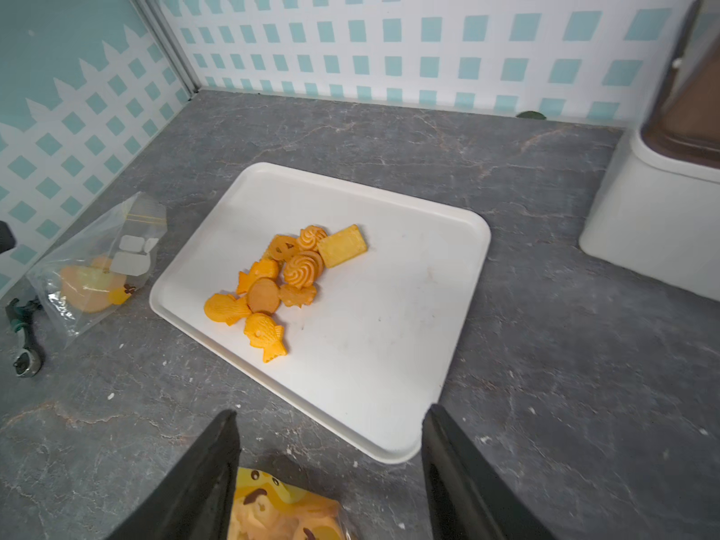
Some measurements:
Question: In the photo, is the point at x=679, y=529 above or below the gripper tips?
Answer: The point at x=679, y=529 appears below the gripper tips in the photo.

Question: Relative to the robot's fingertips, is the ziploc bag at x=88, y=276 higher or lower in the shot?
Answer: The ziploc bag at x=88, y=276 is higher in the shot.

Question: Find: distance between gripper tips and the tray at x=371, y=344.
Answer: My estimate: 23.7 cm.

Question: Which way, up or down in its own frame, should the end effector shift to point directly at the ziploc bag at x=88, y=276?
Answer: Shift down.

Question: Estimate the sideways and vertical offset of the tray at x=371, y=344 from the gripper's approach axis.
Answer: You'd move 4.6 cm right and 13.1 cm down.

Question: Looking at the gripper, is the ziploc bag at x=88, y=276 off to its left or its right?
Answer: Left for the ziploc bag at x=88, y=276.

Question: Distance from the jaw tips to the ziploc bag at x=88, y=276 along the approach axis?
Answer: Looks like 27.4 cm.

